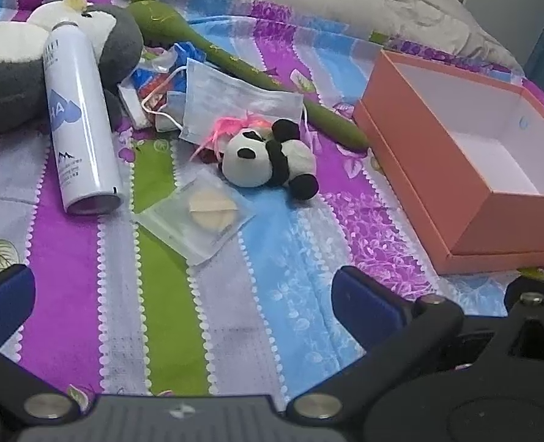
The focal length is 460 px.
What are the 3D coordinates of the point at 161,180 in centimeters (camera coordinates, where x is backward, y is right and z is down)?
(-48.2, -11.9, -4.3)

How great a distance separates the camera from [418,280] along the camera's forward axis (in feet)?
1.553

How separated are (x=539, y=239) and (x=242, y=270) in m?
0.381

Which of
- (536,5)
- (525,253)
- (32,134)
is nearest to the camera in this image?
(32,134)

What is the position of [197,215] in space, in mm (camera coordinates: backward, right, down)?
(-458, -74, -6)

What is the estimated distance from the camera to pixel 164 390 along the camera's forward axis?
1.047 ft

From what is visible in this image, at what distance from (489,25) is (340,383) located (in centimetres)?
257.2

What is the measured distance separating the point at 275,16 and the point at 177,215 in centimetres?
52.8

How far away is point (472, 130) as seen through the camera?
0.775 m

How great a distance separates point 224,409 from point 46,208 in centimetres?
39.7

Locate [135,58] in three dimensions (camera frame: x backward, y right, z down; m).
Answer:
(-0.539, -0.171, -0.207)

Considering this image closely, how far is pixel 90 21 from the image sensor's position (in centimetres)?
48.7

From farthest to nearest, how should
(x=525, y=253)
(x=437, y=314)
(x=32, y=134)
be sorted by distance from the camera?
(x=525, y=253)
(x=32, y=134)
(x=437, y=314)

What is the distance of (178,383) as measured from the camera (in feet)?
1.078

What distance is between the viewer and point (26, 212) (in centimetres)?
38.7

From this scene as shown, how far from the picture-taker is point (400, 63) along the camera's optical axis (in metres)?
0.649

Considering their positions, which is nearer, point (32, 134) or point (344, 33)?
point (32, 134)

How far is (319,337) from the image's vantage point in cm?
39.7

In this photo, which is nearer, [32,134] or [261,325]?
[261,325]

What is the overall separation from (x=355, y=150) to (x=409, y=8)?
0.633 metres

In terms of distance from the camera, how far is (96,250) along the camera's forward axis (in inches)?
15.28

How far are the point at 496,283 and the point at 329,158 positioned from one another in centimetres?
27.5

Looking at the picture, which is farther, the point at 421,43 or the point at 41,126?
the point at 421,43
